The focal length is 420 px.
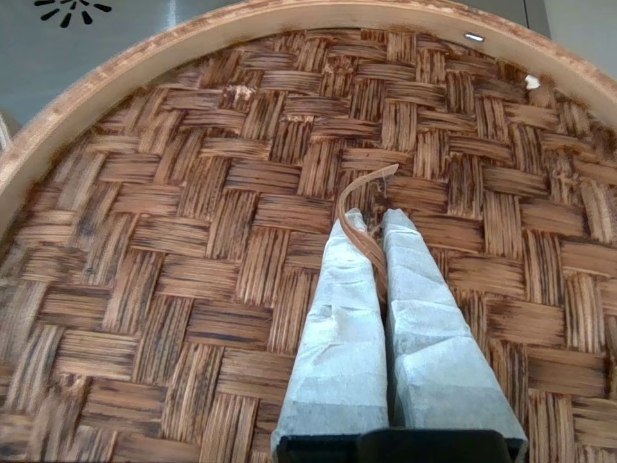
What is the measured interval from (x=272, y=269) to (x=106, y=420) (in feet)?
0.220

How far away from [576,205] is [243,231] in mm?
124

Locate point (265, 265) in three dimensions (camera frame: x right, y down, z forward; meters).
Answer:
(-0.014, 0.012, 0.144)

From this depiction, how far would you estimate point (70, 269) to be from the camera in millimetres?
151

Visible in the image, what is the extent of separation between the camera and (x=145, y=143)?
172 mm

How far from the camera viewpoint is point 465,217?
149 millimetres

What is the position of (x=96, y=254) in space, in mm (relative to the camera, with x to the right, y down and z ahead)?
(-75, 8, 152)

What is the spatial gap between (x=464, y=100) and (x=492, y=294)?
0.087 meters

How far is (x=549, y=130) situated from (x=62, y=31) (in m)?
0.475

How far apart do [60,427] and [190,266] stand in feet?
0.197

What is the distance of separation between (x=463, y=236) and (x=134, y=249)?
117mm

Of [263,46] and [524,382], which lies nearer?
[524,382]

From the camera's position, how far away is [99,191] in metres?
0.164

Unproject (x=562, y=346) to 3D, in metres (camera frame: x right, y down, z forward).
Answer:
(0.082, 0.037, 0.128)

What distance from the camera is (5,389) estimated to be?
0.445 feet

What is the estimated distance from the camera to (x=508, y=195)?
153 mm

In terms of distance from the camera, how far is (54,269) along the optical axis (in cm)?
15.1

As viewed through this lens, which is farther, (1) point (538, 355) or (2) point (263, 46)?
(2) point (263, 46)

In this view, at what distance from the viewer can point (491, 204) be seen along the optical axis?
15.1cm

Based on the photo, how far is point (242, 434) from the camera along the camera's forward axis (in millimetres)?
122
